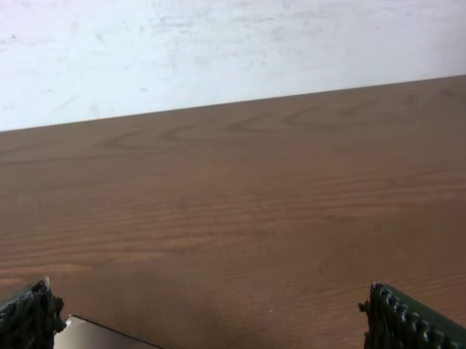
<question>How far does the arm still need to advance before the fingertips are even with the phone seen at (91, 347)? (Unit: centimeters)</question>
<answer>Estimated 9.2 cm.</answer>
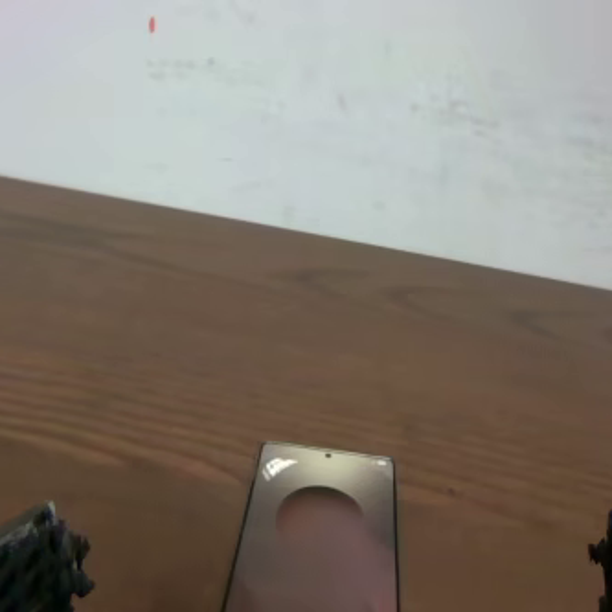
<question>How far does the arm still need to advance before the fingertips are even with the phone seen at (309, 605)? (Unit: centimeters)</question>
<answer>Estimated 11.5 cm.</answer>
